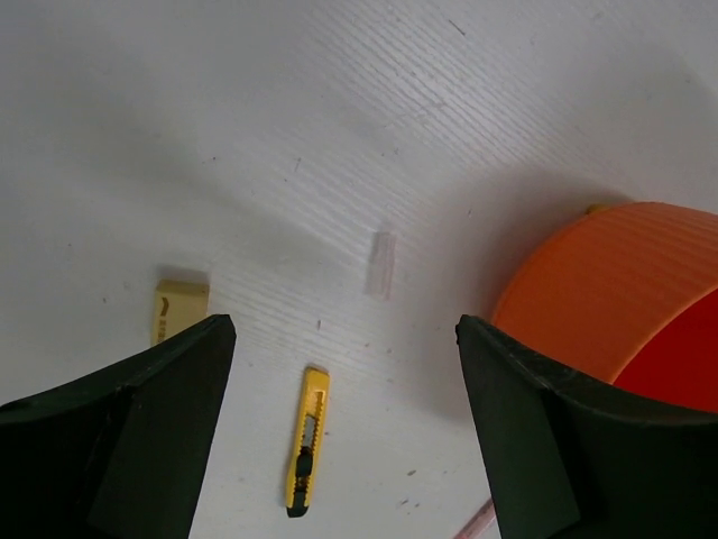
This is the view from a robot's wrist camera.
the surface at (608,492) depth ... 6.2 centimeters
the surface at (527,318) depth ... 19.5 centimeters
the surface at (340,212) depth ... 20.1 centimeters
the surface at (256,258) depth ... 20.1 centimeters
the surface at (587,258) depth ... 18.4 centimeters
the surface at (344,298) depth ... 21.9 centimeters
